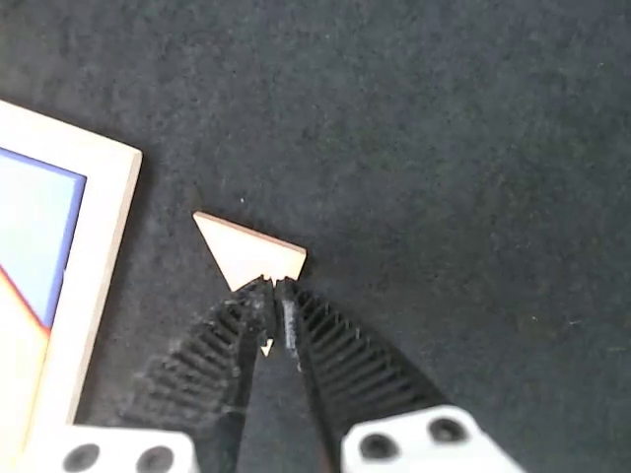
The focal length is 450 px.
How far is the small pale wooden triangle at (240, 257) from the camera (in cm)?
14.1
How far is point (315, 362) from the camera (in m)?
0.095
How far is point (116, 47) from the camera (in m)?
0.122
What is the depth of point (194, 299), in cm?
14.0
